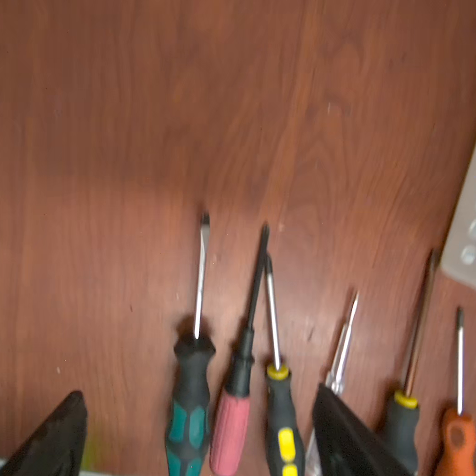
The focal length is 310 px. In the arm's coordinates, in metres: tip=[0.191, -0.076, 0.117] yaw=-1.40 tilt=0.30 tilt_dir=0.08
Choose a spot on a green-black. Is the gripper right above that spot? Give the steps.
Green-black: at (187, 417)
Where the gripper would land: (194, 273)
Error right in the image ≈ -0.005 m
Error up in the image ≈ -0.084 m
Image right, in the arm's axes = (cos(yaw), sin(yaw)) = (cos(-1.40), sin(-1.40)) = (0.170, -0.985)
Image up, in the arm's axes = (-sin(yaw), cos(yaw)) = (0.985, 0.170)
Move = error right × image right + error up × image up = -0.005 × (0.170, -0.985) + (-0.084) × (0.985, 0.170) = (-0.084, -0.009) m
Target = tip + move = (0.191, -0.076) + (-0.084, -0.009) = (0.107, -0.085) m
Distance to move = √((-0.084)² + (-0.009)²) = 0.084 m
Lined up (within 0.02 m)? 0.084 ≥ 0.02, so no
